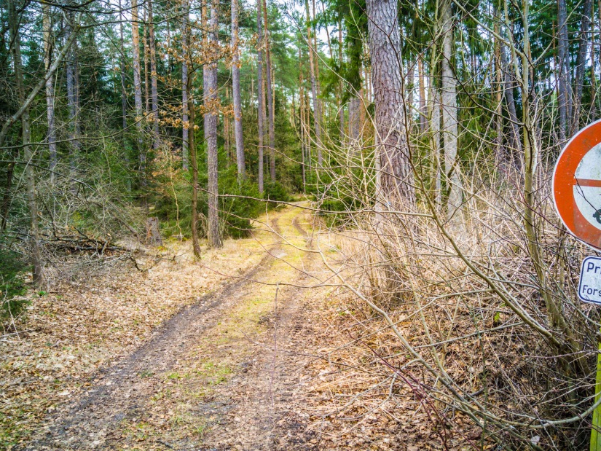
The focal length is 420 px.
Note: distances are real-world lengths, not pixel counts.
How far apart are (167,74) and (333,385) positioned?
9.50 m

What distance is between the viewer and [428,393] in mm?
2680

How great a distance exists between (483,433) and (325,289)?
5495mm

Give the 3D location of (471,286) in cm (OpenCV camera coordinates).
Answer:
(141, 50, 335)

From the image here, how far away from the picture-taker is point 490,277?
2552 mm

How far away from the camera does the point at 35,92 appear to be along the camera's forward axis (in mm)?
5807

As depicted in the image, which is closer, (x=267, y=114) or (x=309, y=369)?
(x=309, y=369)

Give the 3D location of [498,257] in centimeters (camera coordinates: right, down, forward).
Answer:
(160, 26, 326)

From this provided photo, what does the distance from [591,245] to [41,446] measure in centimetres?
440

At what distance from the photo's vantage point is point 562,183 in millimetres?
1930

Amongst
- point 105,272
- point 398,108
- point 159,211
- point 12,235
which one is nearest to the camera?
point 398,108

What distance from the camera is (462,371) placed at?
138 inches

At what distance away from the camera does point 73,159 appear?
32.2ft

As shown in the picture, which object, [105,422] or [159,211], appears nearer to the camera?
[105,422]

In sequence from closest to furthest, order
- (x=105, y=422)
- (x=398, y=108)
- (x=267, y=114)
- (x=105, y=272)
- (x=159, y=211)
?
1. (x=105, y=422)
2. (x=398, y=108)
3. (x=105, y=272)
4. (x=159, y=211)
5. (x=267, y=114)

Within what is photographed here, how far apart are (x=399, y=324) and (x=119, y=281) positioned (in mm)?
6705

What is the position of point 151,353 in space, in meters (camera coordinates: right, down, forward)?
(-1.99, 1.73, 5.73)

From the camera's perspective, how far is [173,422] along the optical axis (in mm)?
3897

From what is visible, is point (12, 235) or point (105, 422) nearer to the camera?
point (105, 422)

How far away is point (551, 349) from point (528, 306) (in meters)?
0.43

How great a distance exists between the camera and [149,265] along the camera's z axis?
10.8m

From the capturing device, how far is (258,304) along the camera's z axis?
25.4 feet

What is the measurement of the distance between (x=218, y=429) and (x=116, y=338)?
337 cm
